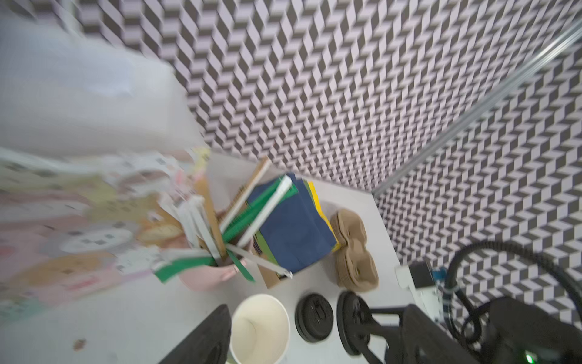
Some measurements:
How far is the fingertip position from the cup @ column 261, row 326, in centimeters? Leave out the unit.
27.6
